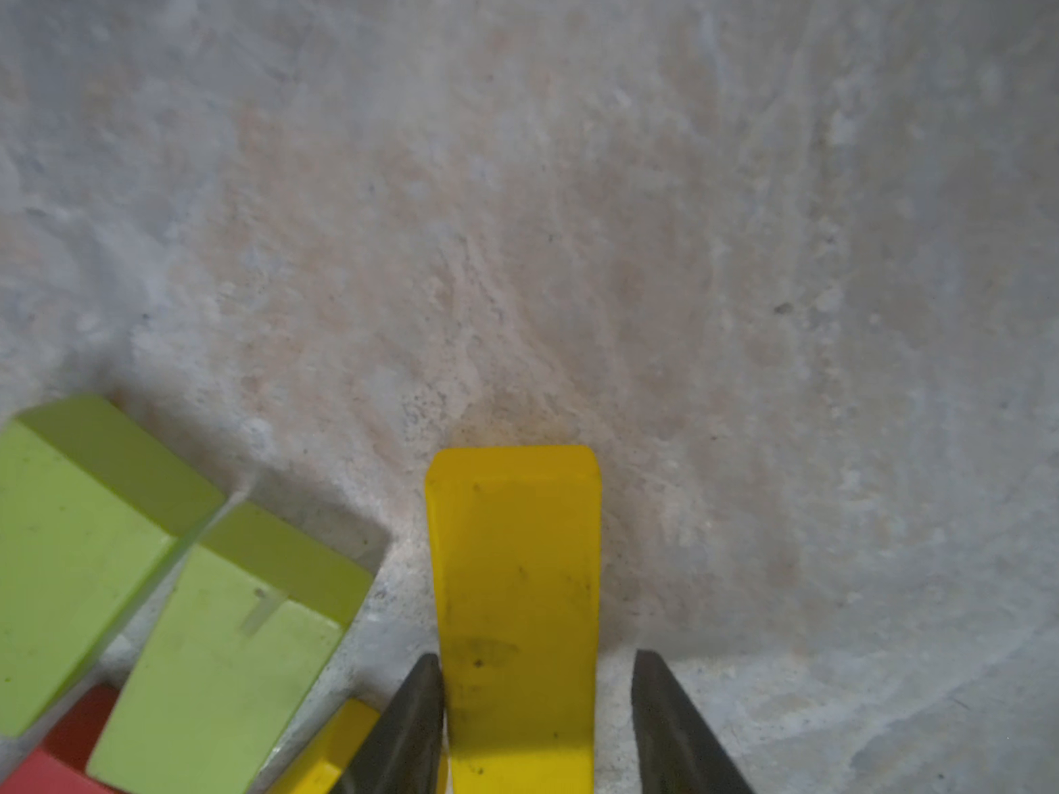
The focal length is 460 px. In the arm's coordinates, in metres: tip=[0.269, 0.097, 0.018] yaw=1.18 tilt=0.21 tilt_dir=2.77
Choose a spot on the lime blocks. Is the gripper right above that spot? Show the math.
Lime blocks: pixel (49, 565)
Going straight down, the gripper lands at: (544, 665)
Offset right in the image ≈ -0.086 m
Offset up in the image ≈ 0.028 m
Image right, in the arm's axes = (cos(yaw), sin(yaw)) = (cos(1.18), sin(1.18)) = (0.381, 0.925)
Image up, in the arm's axes = (-sin(yaw), cos(yaw)) = (-0.925, 0.381)
Move = offset right × image right + offset up × image up = -0.086 × (0.381, 0.925) + 0.028 × (-0.925, 0.381) = (-0.059, -0.069) m
Target = tip + move = (0.269, 0.097) + (-0.059, -0.069) = (0.210, 0.028) m
Distance to move = √((-0.059)² + (-0.069)²) = 0.091 m
Lined up (within 0.02 m)? 0.091 ≥ 0.02, so no
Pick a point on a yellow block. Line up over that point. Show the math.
Yellow block: pixel (515, 579)
Going straight down, the gripper lands at: (544, 665)
Offset right in the image ≈ -0.005 m
Offset up in the image ≈ 0.027 m
Image right, in the arm's axes = (cos(yaw), sin(yaw)) = (cos(1.18), sin(1.18)) = (0.381, 0.925)
Image up, in the arm's axes = (-sin(yaw), cos(yaw)) = (-0.925, 0.381)
Move = offset right × image right + offset up × image up = -0.005 × (0.381, 0.925) + 0.027 × (-0.925, 0.381) = (-0.027, 0.006) m
Target = tip + move = (0.269, 0.097) + (-0.027, 0.006) = (0.242, 0.103) m
Distance to move = √((-0.027)² + 0.006²) = 0.028 m
Lined up already (within 0.02 m)? 0.028 ≥ 0.02, so no
